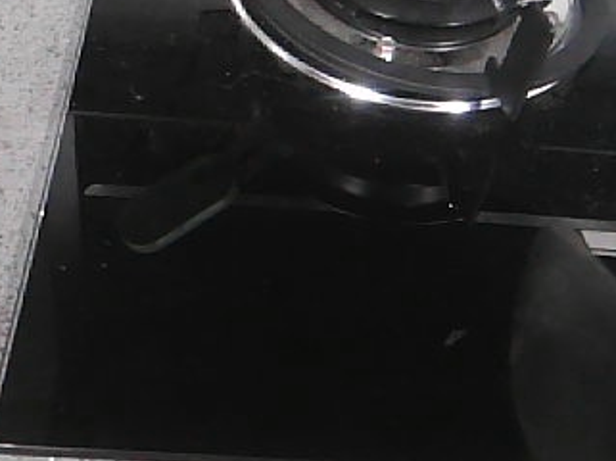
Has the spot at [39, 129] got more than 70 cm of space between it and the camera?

no

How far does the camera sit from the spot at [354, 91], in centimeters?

Roughly 39.0 cm from the viewpoint.

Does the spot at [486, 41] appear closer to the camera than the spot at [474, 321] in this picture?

no

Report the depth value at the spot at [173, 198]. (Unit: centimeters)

Depth: 35.1 cm.

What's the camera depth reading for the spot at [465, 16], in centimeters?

About 39.8 cm.

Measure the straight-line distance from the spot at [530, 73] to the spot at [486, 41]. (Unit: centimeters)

4.9 cm

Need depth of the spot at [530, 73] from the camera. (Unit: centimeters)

The depth is 36.7 cm.

